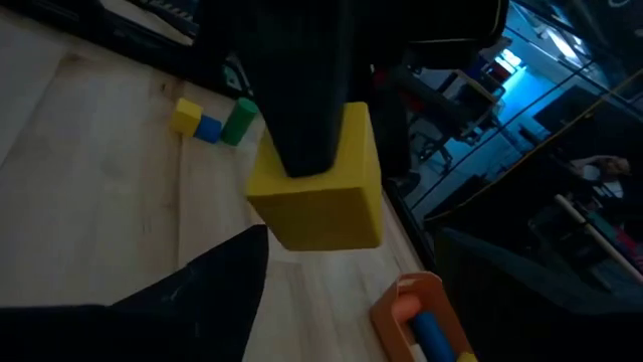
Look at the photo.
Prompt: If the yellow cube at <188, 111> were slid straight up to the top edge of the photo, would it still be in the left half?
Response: Yes.

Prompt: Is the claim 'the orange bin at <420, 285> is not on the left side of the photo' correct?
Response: Yes.

